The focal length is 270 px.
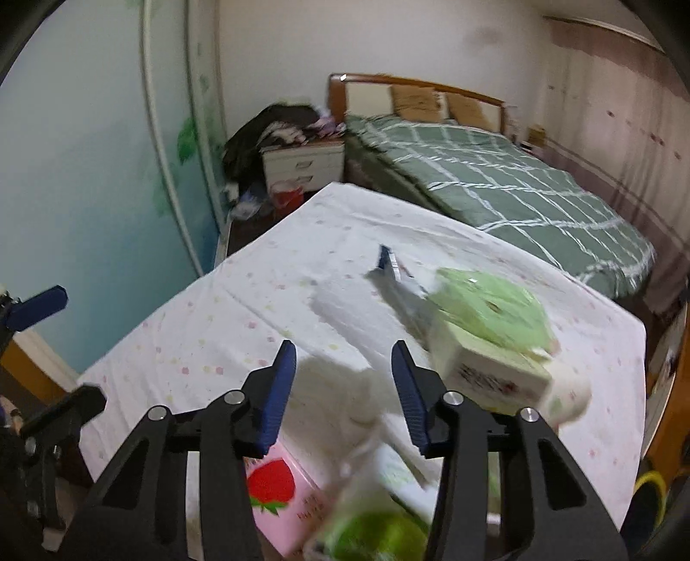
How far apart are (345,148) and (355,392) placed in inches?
74.66

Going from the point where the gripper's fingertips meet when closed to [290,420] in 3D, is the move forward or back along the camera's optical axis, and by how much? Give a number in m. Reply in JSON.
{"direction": "forward", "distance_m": 0.068}

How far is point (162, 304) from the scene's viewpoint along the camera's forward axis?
0.618 m

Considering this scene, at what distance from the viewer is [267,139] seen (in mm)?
1604

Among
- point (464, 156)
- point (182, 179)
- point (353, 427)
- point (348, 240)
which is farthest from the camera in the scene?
point (464, 156)

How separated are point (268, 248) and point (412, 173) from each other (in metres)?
0.972

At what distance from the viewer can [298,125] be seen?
1.608 m

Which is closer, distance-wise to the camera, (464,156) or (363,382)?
(363,382)

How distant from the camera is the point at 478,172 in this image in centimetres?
119.9

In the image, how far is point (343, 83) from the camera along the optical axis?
1673 mm

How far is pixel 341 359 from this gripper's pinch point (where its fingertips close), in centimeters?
11.9

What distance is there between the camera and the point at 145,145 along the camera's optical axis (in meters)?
0.515

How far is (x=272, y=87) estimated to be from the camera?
162.8 centimetres

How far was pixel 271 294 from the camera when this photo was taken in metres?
0.304

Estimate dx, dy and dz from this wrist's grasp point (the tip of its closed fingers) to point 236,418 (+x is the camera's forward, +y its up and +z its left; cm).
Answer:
(-6.0, -0.5, 3.4)

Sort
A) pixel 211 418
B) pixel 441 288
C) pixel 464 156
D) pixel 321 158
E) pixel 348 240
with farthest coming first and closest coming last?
pixel 321 158, pixel 464 156, pixel 348 240, pixel 441 288, pixel 211 418

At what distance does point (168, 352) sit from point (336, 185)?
1.321 ft

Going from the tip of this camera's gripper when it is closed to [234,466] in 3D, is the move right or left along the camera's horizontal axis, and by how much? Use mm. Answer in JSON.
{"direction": "left", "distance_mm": 27}

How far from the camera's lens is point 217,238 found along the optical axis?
154.4cm

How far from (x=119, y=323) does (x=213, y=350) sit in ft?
1.144

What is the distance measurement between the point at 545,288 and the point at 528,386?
24.8 cm

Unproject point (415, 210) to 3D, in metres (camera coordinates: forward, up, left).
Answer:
(0.411, 0.117, -0.119)

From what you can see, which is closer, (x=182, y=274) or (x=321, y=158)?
(x=182, y=274)

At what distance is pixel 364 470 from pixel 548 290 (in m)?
0.345

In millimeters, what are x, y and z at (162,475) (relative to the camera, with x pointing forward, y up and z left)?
(42, -50, 46)

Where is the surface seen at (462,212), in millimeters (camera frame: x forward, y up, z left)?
(861, 254, -430)

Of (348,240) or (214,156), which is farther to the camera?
(214,156)
